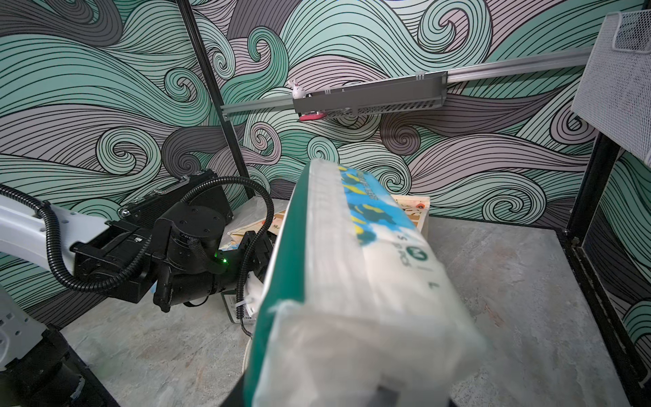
Checking: how far is the spot at pixel (76, 16) from my camera right now? [mm] 624
What distance is the spot at pixel (590, 359) from the camera at? [mm] 368
Check whether the distance from the camera to the spot at pixel (496, 47) is below 820mm. Reply YES or NO. YES
what depth is the spot at pixel (341, 127) at
[mm] 800
